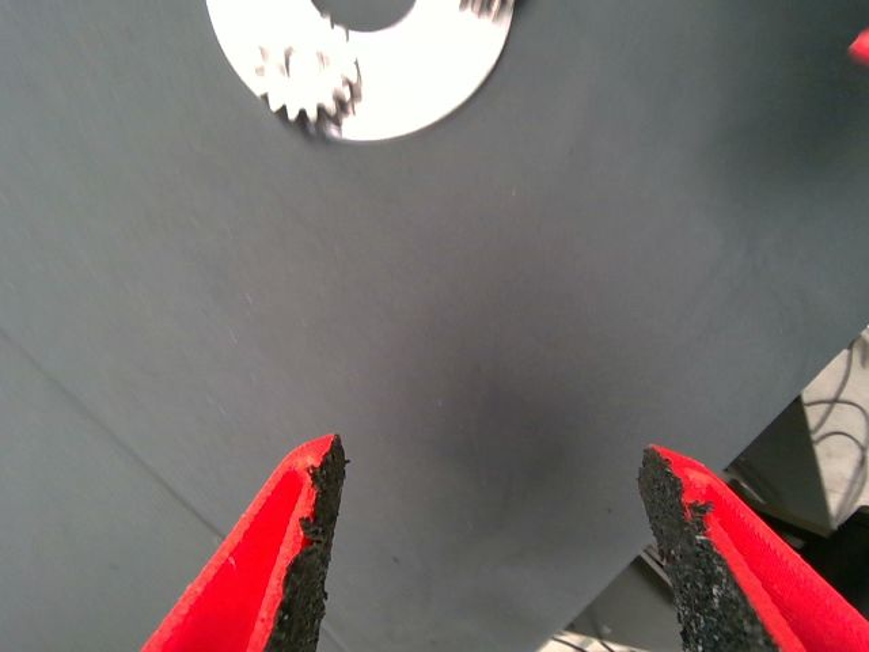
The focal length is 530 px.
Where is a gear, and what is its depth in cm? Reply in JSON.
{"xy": [308, 71], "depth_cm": 23.4}
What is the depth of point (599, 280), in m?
0.255
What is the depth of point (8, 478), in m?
0.238
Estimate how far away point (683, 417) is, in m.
0.262
